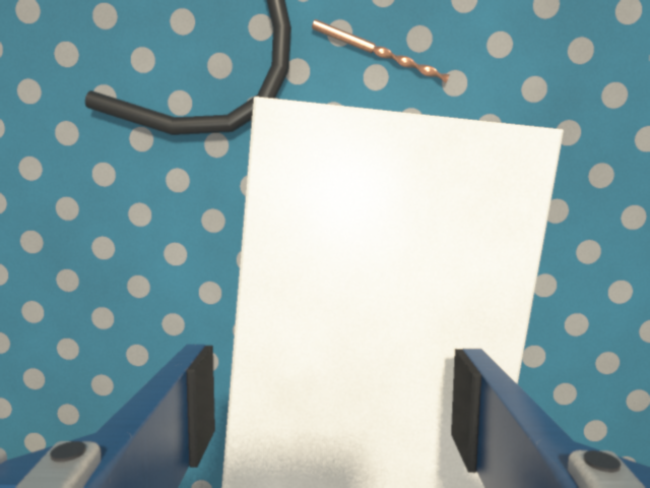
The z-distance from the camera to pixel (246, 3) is 17.4 cm.
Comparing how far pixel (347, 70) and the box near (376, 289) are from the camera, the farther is pixel (347, 70).
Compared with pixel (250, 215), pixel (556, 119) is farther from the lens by 5.0 cm.
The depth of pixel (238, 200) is 18.5 cm.
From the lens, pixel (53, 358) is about 19.8 cm away.
